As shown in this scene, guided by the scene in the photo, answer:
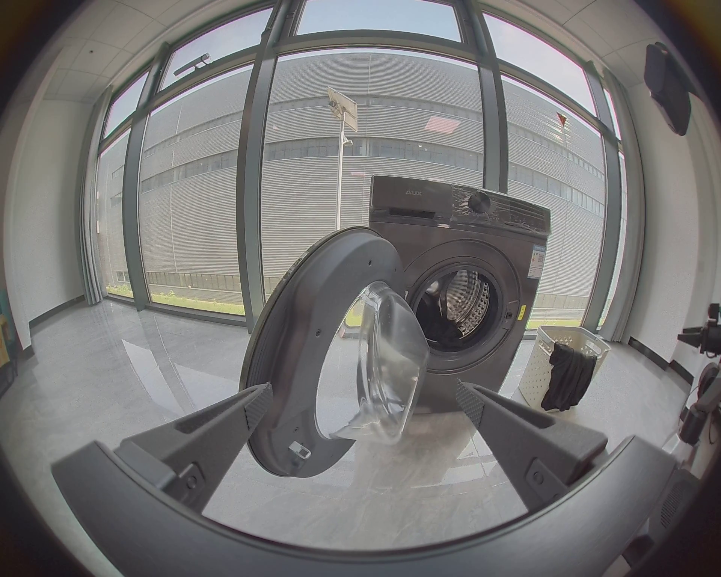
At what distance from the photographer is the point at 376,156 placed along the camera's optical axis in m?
0.989

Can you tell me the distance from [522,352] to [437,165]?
1.362 metres

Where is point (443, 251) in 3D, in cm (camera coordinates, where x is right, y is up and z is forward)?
(23.1, 10.2, 51.1)

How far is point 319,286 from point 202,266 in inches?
60.17

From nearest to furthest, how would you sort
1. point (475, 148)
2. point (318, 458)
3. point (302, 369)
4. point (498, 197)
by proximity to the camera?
point (302, 369), point (318, 458), point (498, 197), point (475, 148)

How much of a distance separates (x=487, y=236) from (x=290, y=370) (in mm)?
573

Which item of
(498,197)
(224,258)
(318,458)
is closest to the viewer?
(318,458)

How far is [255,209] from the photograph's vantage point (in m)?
1.086

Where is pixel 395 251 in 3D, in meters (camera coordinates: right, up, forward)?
(0.069, 0.071, 0.374)

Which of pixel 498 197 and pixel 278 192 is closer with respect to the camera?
pixel 498 197

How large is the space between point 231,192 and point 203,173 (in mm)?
303

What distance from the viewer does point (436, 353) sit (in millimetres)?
614

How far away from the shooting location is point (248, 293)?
3.720 ft

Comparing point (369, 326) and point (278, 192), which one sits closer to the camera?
point (369, 326)

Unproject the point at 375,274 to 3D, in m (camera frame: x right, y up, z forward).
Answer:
(0.025, 0.023, 0.308)

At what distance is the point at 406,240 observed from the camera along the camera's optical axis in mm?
505

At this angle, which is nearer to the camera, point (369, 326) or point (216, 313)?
point (369, 326)

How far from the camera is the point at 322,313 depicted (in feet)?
0.655

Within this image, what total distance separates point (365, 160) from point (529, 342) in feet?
5.749

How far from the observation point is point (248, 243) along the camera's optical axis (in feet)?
3.520

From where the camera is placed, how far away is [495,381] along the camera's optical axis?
641 mm

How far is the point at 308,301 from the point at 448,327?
0.701 m

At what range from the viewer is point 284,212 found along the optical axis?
112.4 centimetres
